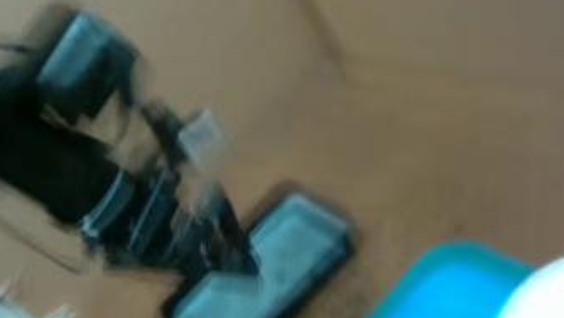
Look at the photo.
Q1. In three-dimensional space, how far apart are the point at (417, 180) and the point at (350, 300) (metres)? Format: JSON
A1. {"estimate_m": 0.205}

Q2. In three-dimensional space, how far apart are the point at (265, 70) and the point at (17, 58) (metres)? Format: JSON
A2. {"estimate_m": 0.745}

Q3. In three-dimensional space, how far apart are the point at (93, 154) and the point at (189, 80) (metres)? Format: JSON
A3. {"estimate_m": 0.652}

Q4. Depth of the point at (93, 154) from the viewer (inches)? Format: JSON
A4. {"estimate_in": 14.2}

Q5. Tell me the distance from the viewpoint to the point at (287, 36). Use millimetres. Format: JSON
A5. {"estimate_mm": 1062}

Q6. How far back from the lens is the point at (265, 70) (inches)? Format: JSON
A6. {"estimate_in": 41.9}

